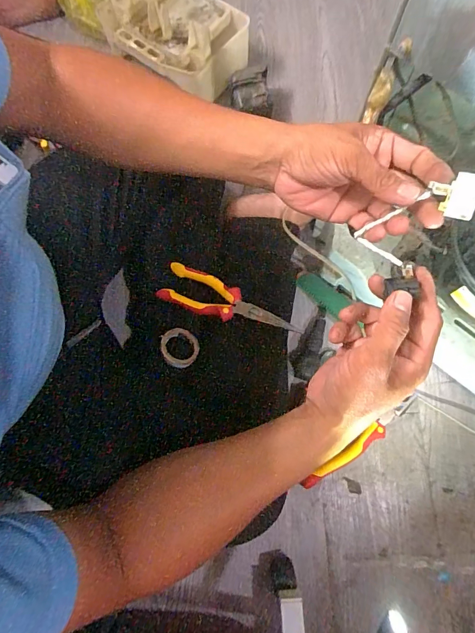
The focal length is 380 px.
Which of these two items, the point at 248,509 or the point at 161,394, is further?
the point at 161,394

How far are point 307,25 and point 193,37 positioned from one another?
1.116 feet

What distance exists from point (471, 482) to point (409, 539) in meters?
0.12

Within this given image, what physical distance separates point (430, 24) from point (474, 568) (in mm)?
611

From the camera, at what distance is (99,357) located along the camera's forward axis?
1.557ft

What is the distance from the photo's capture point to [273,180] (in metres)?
0.34

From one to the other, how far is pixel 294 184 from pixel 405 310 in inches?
5.57

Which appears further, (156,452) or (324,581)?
(324,581)

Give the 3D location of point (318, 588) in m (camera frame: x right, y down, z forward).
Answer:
(0.100, 0.336, 0.464)

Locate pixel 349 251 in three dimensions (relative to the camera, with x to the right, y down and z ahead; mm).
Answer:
(156, -91, 521)

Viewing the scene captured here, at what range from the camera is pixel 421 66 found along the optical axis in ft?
1.06

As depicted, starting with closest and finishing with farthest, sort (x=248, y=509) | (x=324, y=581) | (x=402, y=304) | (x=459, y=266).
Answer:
(x=402, y=304) → (x=248, y=509) → (x=459, y=266) → (x=324, y=581)

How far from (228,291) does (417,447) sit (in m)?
0.35

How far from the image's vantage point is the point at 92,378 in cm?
45.7

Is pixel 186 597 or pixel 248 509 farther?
pixel 186 597

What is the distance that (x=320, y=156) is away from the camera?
11.54 inches

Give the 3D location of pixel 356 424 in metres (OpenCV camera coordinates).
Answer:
(0.093, 0.084, 0.293)

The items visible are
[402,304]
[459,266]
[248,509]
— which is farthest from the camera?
[459,266]

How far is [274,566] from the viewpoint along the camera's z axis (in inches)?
19.22

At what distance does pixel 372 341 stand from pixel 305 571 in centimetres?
36.3

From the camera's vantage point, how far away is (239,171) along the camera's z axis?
343 millimetres

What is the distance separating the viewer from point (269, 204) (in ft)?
1.85

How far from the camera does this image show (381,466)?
529 millimetres
